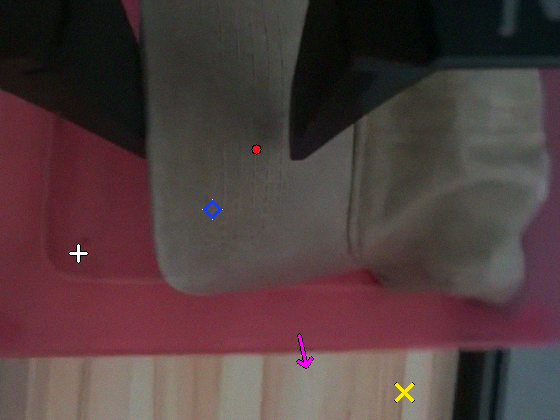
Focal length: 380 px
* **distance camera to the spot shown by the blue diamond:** 10.3cm
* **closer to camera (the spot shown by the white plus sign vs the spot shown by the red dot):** the spot shown by the red dot
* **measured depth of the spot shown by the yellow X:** 24.1cm
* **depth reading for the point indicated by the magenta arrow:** 21.8cm
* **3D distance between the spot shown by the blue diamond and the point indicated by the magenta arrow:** 14.9cm
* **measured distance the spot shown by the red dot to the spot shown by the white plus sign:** 11.5cm
